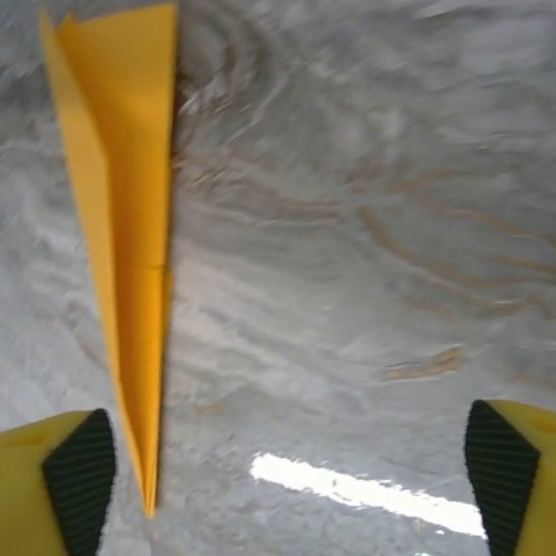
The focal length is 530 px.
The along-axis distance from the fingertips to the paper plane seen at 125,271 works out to 11 cm.
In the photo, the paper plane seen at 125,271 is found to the left of the gripper.
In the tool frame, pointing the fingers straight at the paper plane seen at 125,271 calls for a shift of 6 cm left and 3 cm down.
